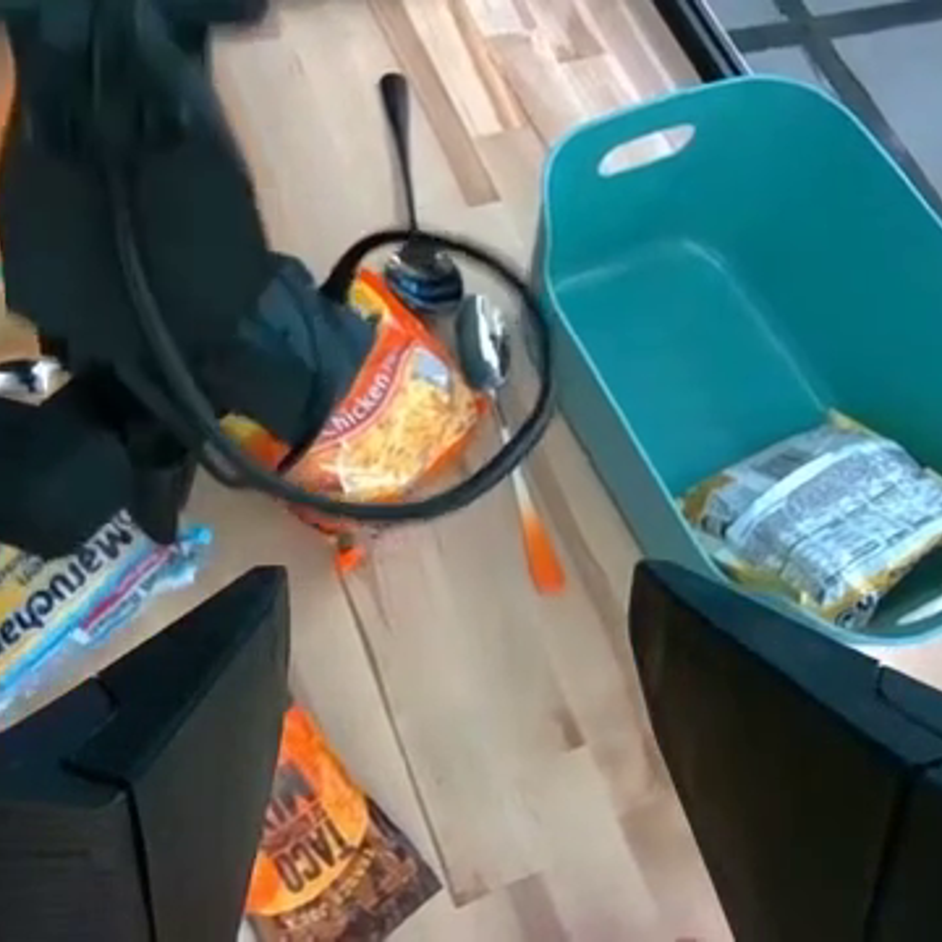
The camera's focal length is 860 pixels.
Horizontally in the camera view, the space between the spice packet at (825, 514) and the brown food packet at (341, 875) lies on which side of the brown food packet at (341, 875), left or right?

right

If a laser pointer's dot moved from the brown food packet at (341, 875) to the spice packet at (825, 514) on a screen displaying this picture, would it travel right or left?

right

